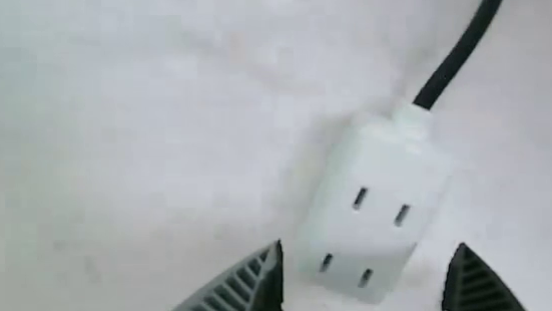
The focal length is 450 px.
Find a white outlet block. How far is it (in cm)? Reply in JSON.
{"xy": [375, 203], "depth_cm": 12.0}
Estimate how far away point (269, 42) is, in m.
0.122
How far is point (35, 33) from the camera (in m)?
0.122
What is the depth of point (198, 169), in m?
0.138
